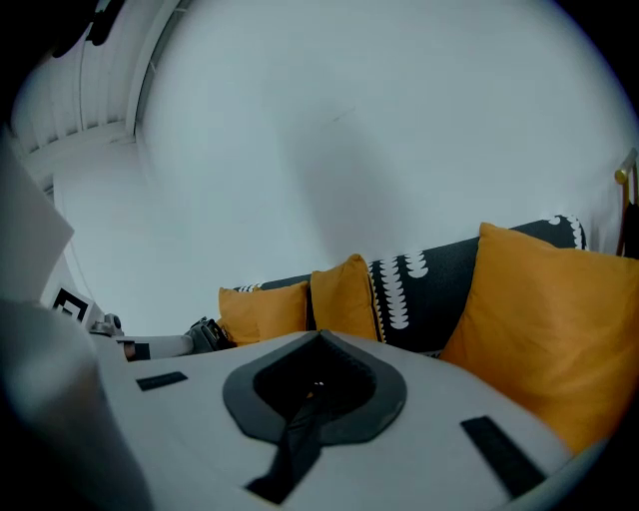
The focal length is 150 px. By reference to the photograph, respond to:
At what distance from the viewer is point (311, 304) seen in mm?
444

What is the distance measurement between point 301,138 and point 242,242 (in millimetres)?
473

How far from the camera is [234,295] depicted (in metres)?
0.658

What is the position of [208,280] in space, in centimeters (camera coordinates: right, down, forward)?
(-88.6, 18.2, 101.6)

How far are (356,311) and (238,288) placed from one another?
2.476 ft

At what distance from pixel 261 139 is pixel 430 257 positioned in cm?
56.4

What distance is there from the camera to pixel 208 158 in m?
0.486

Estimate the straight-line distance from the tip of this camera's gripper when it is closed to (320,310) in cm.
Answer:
24.5

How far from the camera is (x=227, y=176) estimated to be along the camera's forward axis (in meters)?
0.486

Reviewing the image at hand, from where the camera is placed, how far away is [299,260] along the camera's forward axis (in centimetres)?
52.5

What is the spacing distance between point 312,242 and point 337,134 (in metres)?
0.302

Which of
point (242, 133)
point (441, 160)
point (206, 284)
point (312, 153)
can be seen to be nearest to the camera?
point (441, 160)

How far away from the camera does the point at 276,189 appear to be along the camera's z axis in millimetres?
431

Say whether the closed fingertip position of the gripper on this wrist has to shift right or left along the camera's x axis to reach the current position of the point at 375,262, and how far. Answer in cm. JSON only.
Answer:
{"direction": "right", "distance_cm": 15.2}

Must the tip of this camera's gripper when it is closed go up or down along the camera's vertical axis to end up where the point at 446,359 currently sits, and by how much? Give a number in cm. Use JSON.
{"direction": "down", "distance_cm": 14.9}

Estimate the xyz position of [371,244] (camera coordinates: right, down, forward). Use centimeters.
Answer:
(13.3, -3.6, 38.9)

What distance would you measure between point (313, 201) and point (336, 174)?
98mm

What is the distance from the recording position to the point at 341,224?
0.398 m

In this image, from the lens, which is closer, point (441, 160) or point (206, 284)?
point (441, 160)

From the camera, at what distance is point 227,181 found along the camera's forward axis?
498 millimetres

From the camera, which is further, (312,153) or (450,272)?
(312,153)

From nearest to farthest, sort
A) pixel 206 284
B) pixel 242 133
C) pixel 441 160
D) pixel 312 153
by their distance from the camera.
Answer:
pixel 441 160 < pixel 312 153 < pixel 242 133 < pixel 206 284

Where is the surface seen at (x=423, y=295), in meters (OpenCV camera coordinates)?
(0.234, 0.088, 0.304)

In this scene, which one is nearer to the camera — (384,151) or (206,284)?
(384,151)

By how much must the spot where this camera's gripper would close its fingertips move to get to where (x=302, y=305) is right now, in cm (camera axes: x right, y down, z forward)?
(-4.9, 8.6, 31.5)

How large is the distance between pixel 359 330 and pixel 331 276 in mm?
129

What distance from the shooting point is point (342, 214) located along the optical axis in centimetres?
38.5
